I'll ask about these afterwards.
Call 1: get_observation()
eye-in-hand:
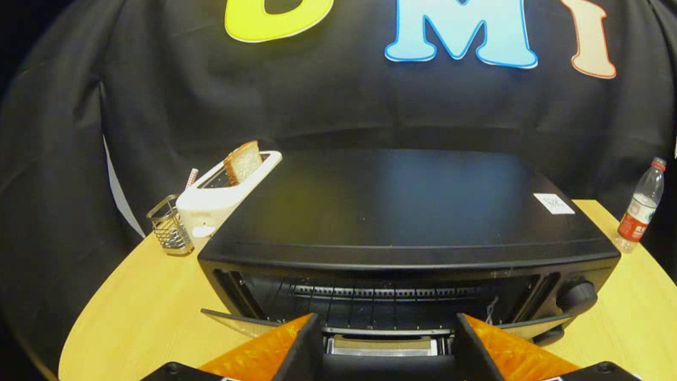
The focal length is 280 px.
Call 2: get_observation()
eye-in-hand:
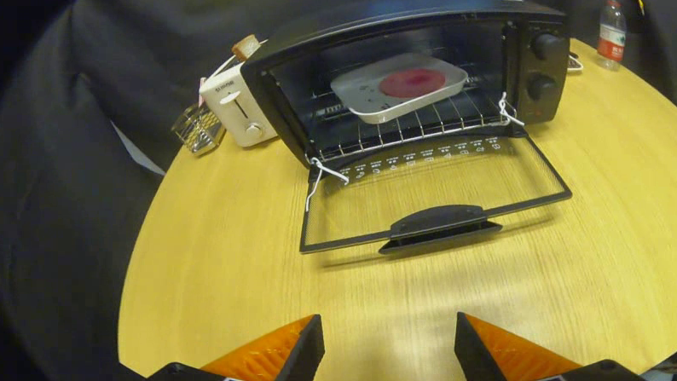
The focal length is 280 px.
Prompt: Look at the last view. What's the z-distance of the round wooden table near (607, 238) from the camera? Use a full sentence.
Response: The depth at the round wooden table near (607, 238) is 15.5 cm.

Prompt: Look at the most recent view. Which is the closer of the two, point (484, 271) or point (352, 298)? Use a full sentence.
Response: Out of point (484, 271) and point (352, 298), closest to the camera is point (484, 271).

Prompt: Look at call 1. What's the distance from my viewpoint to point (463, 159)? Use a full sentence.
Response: The distance between the lens and point (463, 159) is 29.7 cm.

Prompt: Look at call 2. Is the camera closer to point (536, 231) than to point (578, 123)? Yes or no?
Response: yes

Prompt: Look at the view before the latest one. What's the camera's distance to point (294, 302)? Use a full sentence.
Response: In camera coordinates, point (294, 302) has a depth of 29.2 cm.

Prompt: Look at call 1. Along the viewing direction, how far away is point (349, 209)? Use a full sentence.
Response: Measured from the camera, point (349, 209) is 21.5 cm away.

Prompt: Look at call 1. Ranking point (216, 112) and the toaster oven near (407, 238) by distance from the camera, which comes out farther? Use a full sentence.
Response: Ranking point (216, 112) and the toaster oven near (407, 238) by depth, the farther comes out as point (216, 112).

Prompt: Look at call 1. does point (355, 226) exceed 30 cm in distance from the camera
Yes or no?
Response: no

